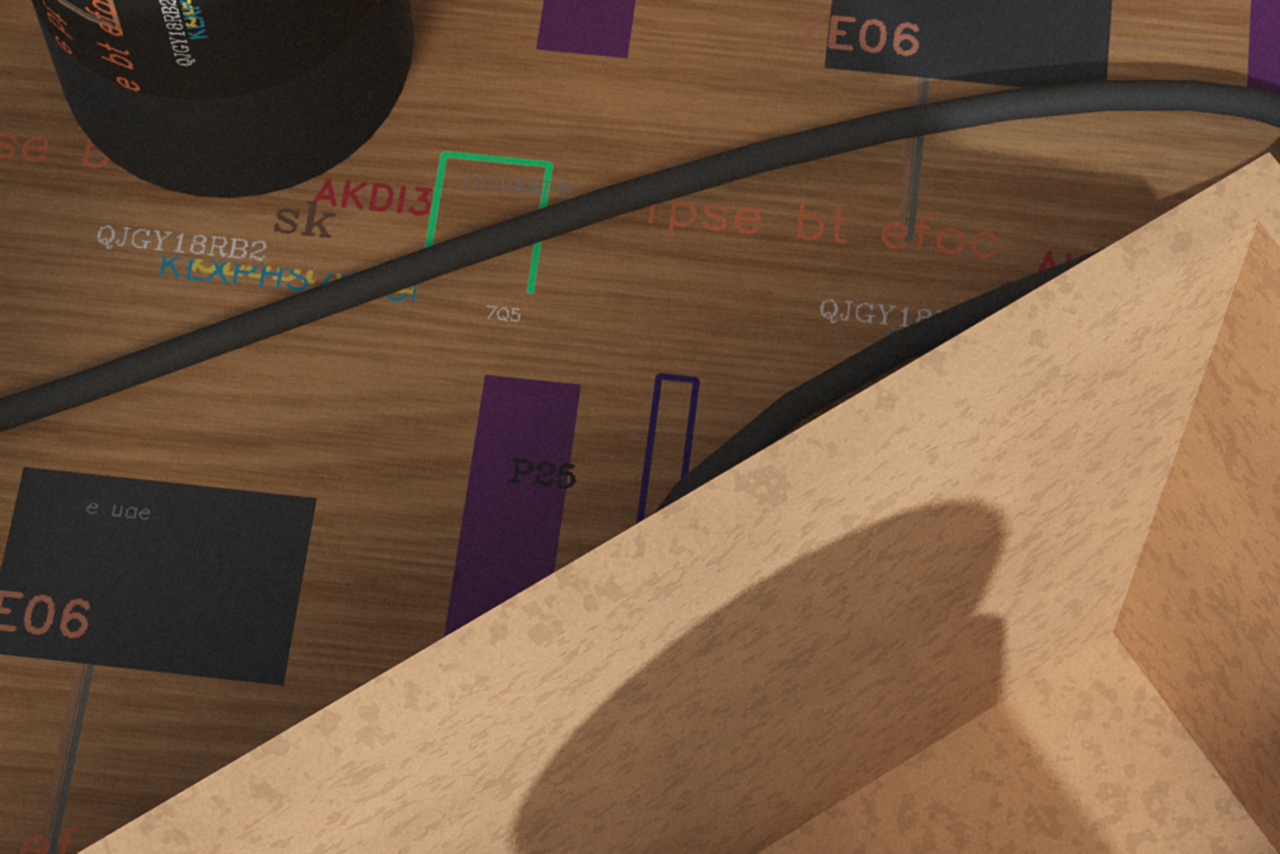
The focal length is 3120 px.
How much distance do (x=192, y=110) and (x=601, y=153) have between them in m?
0.088

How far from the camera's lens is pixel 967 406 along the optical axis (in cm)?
44.5

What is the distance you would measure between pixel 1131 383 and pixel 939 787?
13.4 cm

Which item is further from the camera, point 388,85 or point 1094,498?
point 388,85

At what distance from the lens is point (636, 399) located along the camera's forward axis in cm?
62.9

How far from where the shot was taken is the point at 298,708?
60.2 centimetres

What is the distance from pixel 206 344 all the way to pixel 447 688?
0.220 metres

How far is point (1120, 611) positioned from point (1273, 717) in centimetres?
5.0

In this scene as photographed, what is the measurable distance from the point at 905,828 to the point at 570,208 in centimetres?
14.6

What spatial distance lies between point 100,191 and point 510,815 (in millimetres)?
223

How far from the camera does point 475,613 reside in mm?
610

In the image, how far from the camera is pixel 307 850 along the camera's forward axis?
0.439 meters

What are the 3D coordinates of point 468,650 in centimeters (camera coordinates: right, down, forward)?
(-2.3, 3.1, 42.5)

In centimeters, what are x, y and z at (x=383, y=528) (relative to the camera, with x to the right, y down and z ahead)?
(-5.1, 2.0, 61.8)

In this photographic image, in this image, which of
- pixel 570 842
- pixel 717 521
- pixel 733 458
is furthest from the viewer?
pixel 733 458

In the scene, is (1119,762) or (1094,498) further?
(1119,762)

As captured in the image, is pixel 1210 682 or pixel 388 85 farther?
pixel 388 85

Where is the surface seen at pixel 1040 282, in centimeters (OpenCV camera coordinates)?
(8.1, -2.9, 63.1)

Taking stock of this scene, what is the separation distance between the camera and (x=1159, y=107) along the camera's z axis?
65.1 cm

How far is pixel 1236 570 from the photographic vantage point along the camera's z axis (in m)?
0.530

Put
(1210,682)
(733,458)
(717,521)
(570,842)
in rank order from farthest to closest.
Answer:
1. (733,458)
2. (1210,682)
3. (570,842)
4. (717,521)

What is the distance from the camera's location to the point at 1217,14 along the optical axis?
66.5 cm

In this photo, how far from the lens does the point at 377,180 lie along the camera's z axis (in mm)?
650
